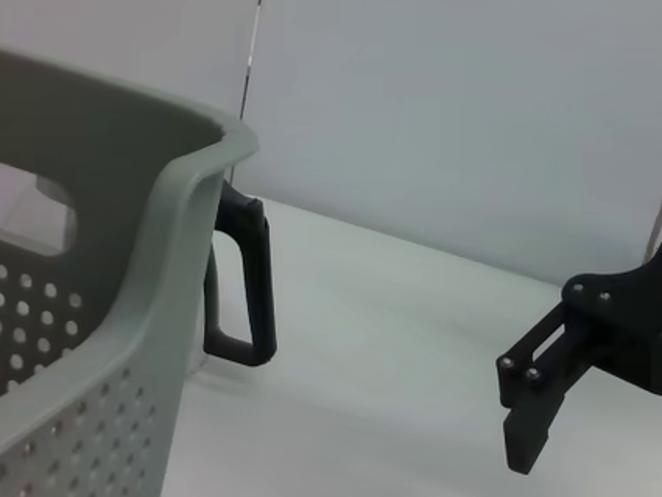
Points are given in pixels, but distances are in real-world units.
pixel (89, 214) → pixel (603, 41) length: 56.9 cm
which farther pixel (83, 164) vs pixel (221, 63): Pixel (221, 63)
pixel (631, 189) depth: 79.6 cm
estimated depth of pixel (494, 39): 79.3 cm
